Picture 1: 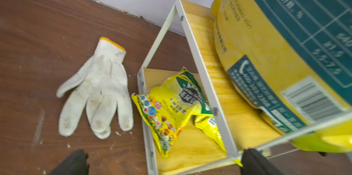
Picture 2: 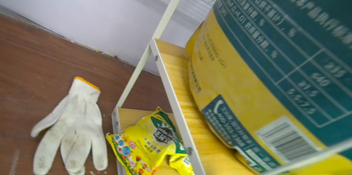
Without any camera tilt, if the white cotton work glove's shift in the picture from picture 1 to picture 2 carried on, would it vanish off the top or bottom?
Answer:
bottom
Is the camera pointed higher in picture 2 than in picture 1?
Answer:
yes
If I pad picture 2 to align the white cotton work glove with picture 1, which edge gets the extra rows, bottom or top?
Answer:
bottom
